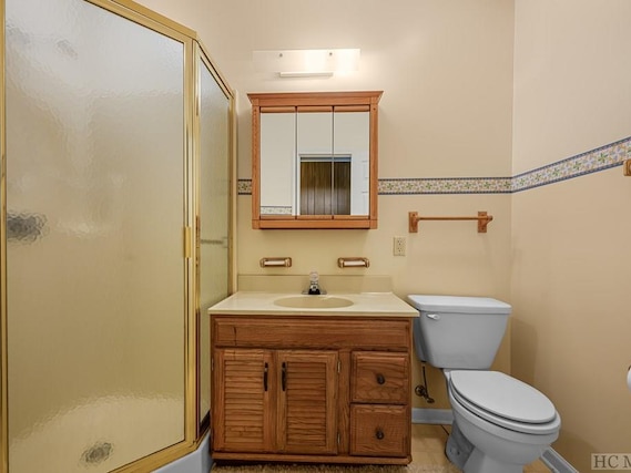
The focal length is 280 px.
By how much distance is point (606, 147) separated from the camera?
1.18 metres

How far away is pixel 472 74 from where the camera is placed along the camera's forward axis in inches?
68.7

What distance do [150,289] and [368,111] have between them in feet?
4.87

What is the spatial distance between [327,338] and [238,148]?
127cm

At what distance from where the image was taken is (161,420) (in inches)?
45.7

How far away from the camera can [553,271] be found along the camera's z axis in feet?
4.71

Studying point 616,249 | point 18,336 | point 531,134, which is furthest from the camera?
point 531,134

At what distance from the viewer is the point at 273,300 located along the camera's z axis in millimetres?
1525

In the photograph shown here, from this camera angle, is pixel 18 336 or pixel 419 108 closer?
pixel 18 336

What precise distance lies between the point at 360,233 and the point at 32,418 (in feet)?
5.27

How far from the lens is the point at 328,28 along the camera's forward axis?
174 centimetres

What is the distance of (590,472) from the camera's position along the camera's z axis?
1.22m

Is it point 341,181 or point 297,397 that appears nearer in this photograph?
point 297,397

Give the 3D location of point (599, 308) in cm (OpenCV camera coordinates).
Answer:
(120, 30, 121)

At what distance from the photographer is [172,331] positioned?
1185 mm

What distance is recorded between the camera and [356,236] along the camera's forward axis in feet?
5.79

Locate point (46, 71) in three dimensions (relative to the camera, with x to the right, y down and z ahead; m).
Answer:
(-0.86, -0.53, 0.87)

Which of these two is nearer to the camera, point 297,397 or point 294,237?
point 297,397

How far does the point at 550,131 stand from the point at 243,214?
174 centimetres

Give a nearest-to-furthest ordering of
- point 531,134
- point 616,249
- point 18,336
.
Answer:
point 18,336
point 616,249
point 531,134

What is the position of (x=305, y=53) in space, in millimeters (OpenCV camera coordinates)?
(-63, -1100, 1678)

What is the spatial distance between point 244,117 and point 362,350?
5.01ft

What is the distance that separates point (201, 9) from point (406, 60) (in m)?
1.33
